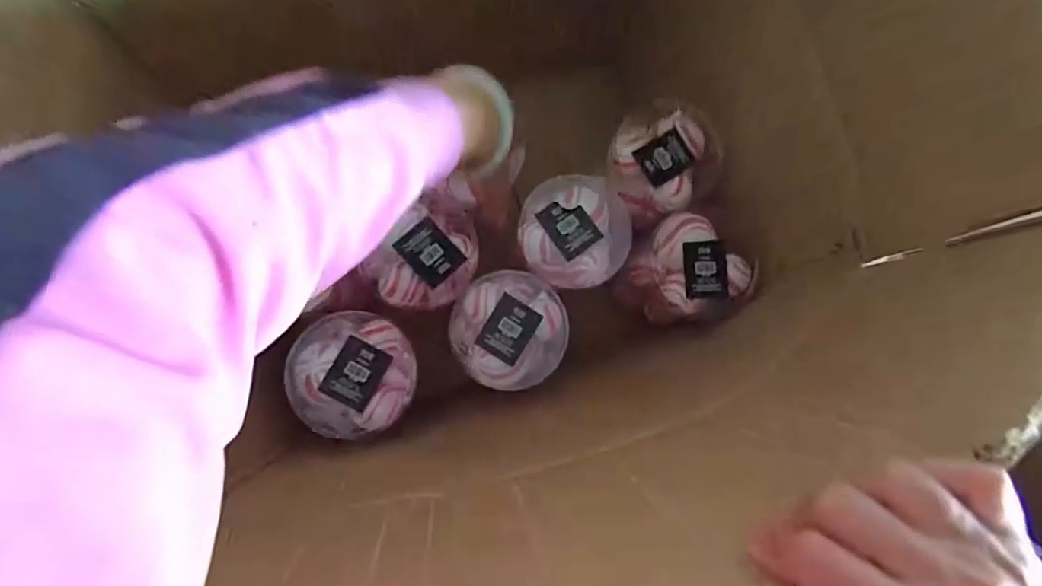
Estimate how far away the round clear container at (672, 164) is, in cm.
60.6
